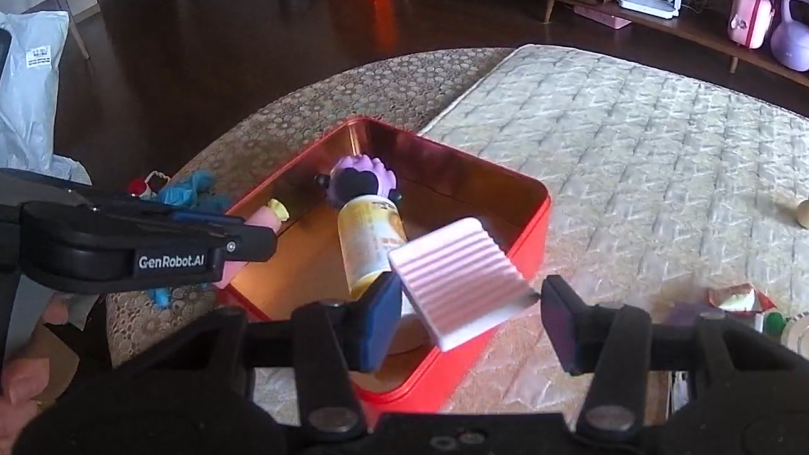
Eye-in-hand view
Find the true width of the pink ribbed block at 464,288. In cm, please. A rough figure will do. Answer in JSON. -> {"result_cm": 3}
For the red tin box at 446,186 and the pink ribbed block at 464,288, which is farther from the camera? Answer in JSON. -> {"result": "red tin box"}
